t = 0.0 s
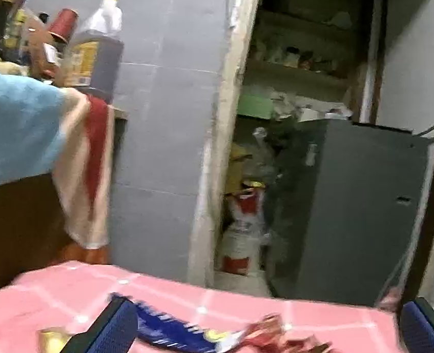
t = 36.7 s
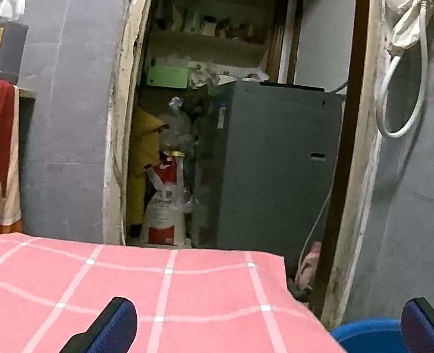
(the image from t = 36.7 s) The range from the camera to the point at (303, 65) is 1.730 m.
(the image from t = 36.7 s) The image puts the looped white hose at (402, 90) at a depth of 0.834 m.
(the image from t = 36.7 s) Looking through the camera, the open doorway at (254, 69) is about 2.067 m away.
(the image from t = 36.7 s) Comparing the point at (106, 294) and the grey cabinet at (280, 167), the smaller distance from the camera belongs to the point at (106, 294).
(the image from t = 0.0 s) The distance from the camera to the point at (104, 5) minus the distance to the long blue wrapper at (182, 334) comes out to 0.302 m.
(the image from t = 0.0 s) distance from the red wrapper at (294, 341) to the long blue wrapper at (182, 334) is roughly 0.117 m
